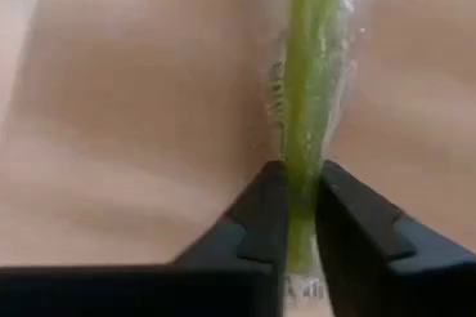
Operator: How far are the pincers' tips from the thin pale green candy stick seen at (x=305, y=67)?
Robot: 31 millimetres
